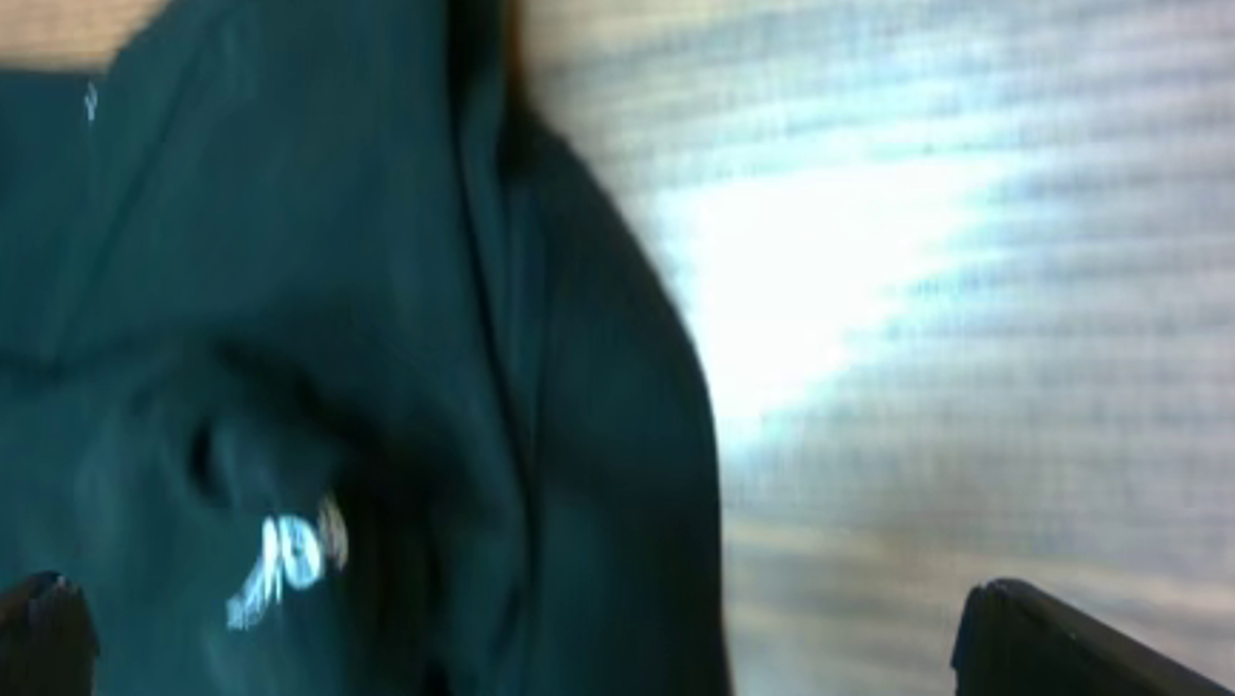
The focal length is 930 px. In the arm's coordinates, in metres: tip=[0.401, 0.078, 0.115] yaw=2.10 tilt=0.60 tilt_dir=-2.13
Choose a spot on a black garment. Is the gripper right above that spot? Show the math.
Black garment: at (52, 318)
Where the gripper would land: (680, 492)
Error right in the picture ≈ -0.165 m
Error up in the picture ≈ 0.039 m
Picture right, in the arm's axes = (cos(yaw), sin(yaw)) = (cos(2.10), sin(2.10)) = (-0.505, 0.863)
Picture up, in the arm's axes = (-sin(yaw), cos(yaw)) = (-0.863, -0.505)
Move = error right × picture right + error up × picture up = -0.165 × (-0.505, 0.863) + 0.039 × (-0.863, -0.505) = (0.050, -0.162) m
New position = tip + move = (0.401, 0.078) + (0.050, -0.162) = (0.451, -0.084) m
Distance to move = √(0.050² + (-0.162)²) = 0.170 m
Lined up (within 0.02 m)? 0.170 ≥ 0.02, so no
